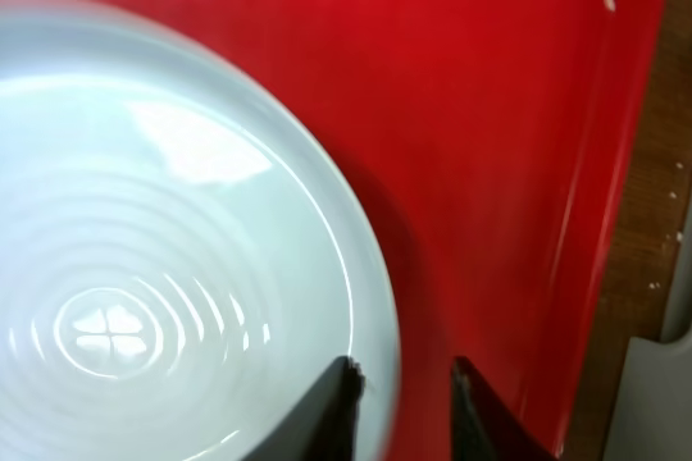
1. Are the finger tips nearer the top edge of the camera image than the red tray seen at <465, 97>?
No.
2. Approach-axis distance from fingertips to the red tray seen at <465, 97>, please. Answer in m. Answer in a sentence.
The forward distance from the fingertips along the approach axis to the red tray seen at <465, 97> is 0.115 m.
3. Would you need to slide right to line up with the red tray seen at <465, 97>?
Yes.
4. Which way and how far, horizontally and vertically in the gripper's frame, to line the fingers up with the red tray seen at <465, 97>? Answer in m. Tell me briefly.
The gripper should go 0.026 m right and 0.045 m up.
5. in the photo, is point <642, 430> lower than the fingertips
Yes.
